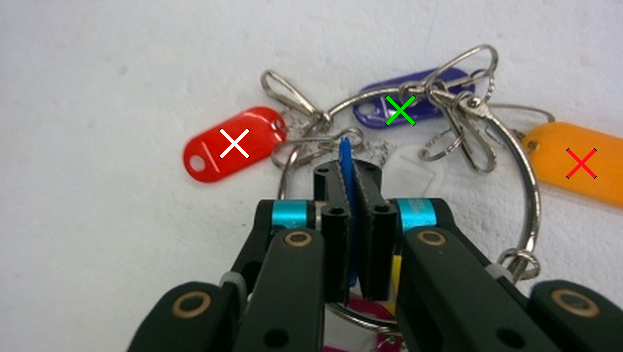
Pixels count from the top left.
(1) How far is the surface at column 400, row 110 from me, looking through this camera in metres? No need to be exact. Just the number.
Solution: 0.13
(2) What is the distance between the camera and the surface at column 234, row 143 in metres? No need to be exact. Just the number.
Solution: 0.14
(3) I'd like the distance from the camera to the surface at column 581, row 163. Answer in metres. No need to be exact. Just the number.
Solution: 0.11
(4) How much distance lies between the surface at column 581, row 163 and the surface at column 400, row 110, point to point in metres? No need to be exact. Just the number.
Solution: 0.06
